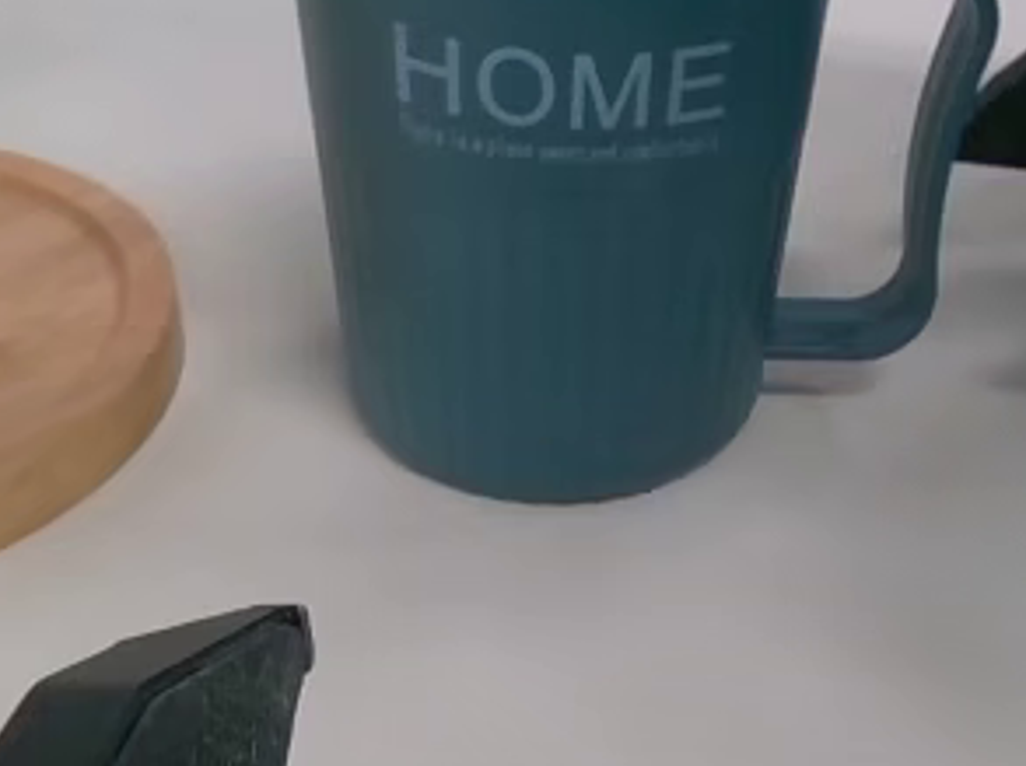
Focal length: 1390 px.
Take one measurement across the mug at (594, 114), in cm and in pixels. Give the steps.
Real size ~ 10.3 cm
Endpoints: (319, 153), (985, 60)
Apparent size = sqrt((985 - 319)**2 + (153 - 60)**2) = 672 px
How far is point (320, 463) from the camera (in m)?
0.233
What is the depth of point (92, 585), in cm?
21.1
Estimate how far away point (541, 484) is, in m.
0.222
